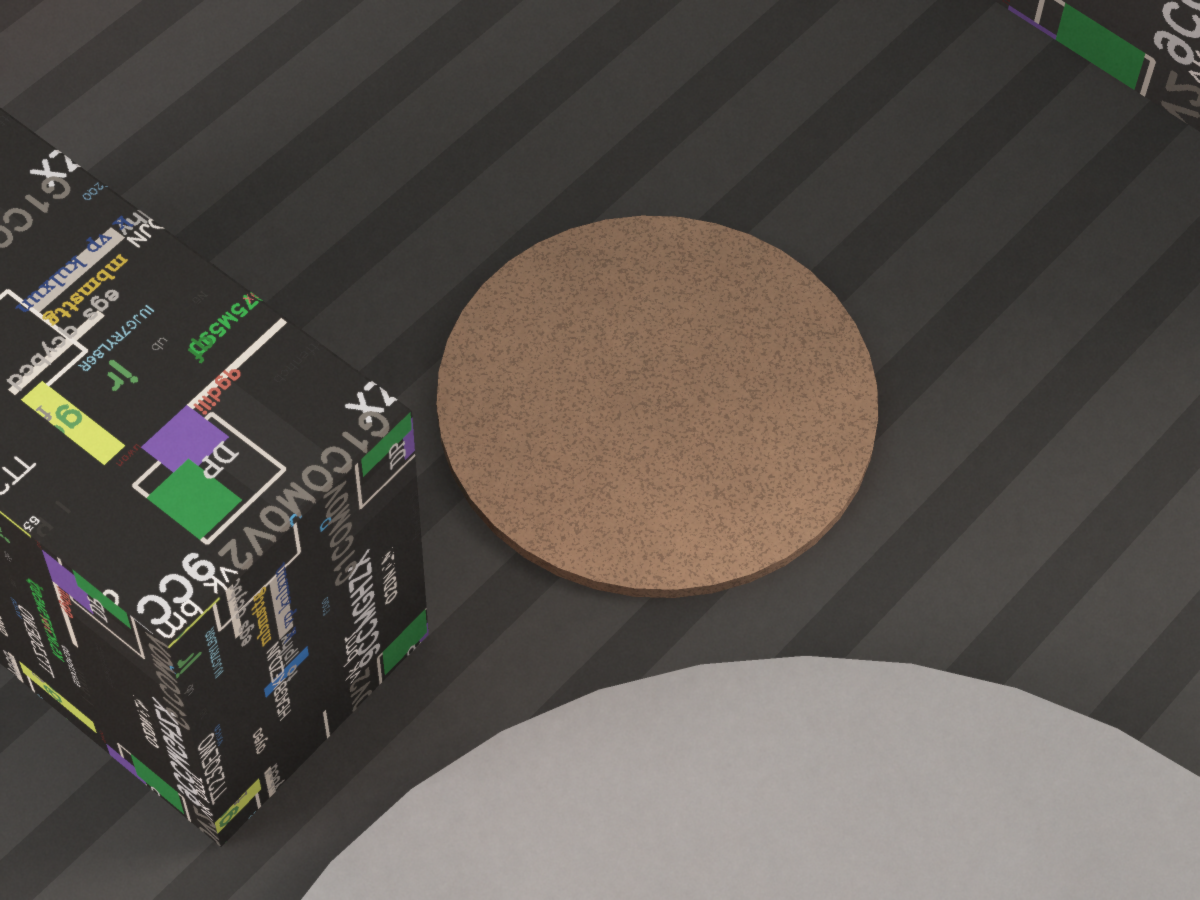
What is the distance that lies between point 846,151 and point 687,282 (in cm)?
6.0

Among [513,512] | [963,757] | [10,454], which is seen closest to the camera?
[10,454]

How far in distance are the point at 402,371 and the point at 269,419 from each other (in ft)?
0.401

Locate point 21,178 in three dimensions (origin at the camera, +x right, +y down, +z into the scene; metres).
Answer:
(-0.117, -0.055, 0.531)

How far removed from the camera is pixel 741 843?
1.815 feet

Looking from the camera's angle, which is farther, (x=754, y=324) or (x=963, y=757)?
(x=754, y=324)

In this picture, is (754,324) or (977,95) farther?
(977,95)

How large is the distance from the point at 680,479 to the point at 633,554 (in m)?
0.023

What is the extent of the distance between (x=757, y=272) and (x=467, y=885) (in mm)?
175

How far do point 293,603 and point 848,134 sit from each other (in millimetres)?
222

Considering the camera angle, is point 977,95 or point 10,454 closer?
point 10,454

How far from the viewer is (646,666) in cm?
58.5

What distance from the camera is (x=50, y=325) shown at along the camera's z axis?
51.3cm

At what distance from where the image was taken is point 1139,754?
0.554 meters

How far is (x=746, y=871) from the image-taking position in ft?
1.810

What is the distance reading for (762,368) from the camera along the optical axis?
2.038 ft

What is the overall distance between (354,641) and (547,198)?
0.482 ft

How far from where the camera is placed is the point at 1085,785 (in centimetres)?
55.4

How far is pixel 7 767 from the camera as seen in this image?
0.569 metres

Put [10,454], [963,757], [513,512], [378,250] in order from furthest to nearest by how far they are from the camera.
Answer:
[378,250], [513,512], [963,757], [10,454]

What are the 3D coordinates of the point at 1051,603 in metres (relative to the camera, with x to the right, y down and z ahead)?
(0.102, 0.035, 0.595)

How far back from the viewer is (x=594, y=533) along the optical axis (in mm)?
597

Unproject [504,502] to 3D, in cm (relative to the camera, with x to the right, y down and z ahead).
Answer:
(-2.2, 1.2, 60.1)
